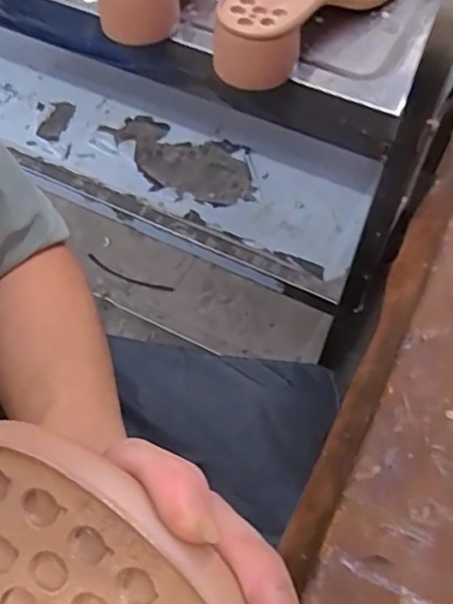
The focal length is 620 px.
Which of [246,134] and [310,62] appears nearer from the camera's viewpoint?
[310,62]

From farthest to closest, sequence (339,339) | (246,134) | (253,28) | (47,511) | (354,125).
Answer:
(246,134) → (339,339) → (354,125) → (253,28) → (47,511)

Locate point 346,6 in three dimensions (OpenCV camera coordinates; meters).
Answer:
(0.099, -0.246, 0.542)

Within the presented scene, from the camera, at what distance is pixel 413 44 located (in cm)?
53.4

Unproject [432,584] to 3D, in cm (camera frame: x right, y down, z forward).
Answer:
(11.8, 16.2, 35.1)

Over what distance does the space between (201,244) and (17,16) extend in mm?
317

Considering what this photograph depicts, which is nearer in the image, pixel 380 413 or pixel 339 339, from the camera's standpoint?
pixel 380 413

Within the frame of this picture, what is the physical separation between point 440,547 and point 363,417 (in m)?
0.132

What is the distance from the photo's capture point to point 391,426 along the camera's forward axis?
0.402 m

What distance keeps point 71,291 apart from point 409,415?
0.231 meters

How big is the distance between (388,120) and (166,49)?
20.3 cm

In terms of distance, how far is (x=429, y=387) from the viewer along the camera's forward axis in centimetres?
41.5

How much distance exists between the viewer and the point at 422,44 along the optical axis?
527 mm

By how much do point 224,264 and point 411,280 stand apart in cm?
29.2

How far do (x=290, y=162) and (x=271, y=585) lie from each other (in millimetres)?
747

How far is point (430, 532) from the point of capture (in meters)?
0.366

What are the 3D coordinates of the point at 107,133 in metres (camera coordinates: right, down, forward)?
(-0.169, -0.236, 0.878)

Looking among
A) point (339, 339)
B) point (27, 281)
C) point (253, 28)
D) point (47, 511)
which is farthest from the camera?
point (339, 339)

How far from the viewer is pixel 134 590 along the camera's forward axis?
16.3cm

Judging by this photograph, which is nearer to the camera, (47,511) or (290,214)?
(47,511)

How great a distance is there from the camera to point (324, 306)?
2.419 feet

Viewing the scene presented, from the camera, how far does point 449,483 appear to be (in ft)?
1.252

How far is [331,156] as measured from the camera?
0.830 meters
